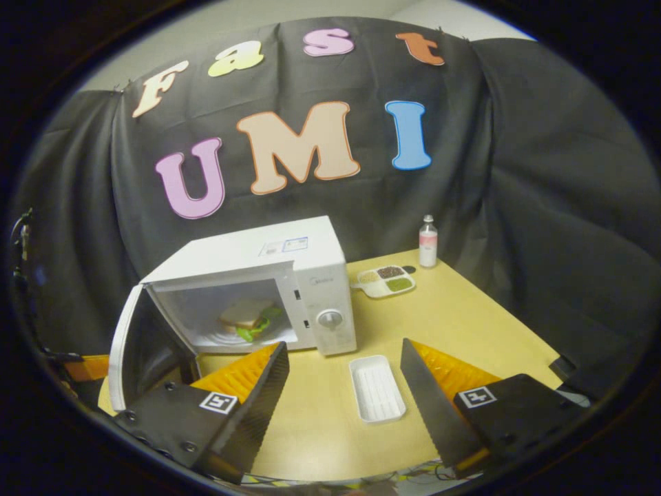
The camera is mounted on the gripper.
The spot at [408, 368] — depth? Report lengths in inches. 4.4 in.
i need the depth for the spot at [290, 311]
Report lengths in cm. 39.4 cm.
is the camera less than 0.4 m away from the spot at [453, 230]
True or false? False.
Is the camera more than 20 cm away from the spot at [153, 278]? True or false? True.
